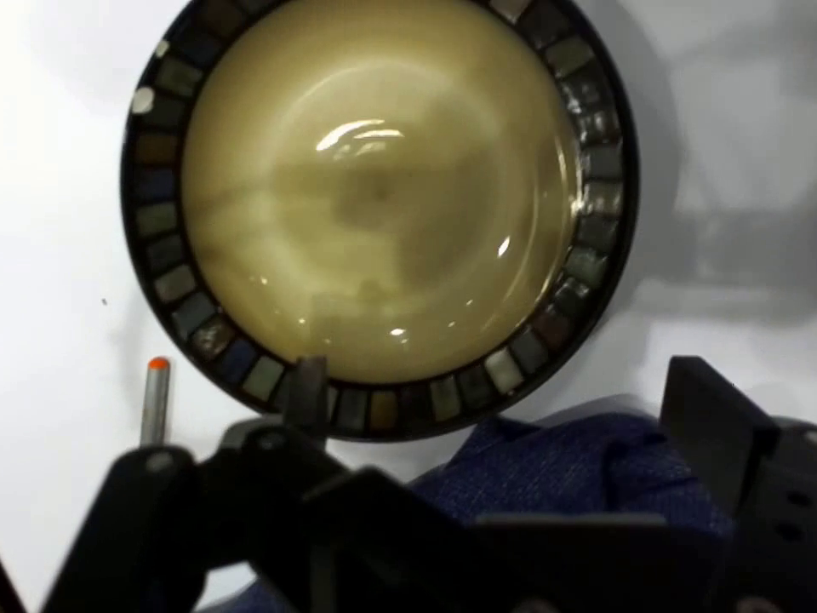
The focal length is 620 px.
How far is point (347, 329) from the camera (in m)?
0.301
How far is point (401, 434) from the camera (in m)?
0.274
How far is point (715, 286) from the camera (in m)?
0.317
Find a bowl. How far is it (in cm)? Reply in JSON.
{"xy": [380, 180], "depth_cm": 28.8}
